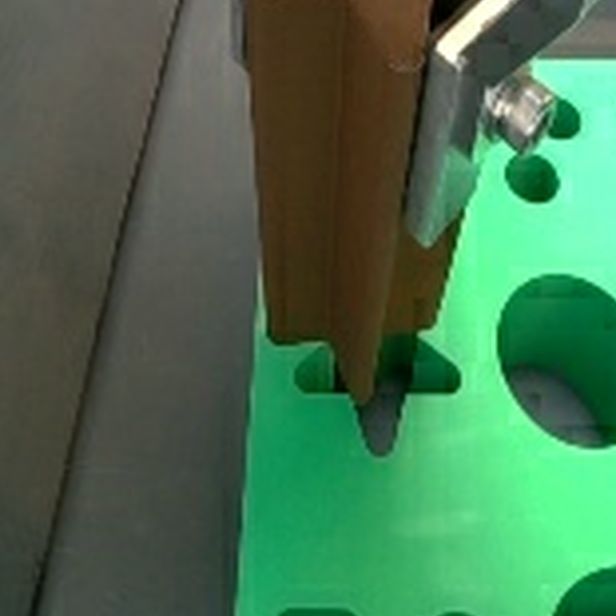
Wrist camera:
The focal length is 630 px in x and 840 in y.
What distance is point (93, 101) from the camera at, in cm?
31.0 centimetres
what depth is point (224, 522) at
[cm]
24.9 centimetres
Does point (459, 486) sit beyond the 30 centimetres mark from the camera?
no
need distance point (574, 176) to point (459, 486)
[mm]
116 millimetres
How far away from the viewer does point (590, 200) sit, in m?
0.247 metres
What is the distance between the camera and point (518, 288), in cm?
23.1 centimetres
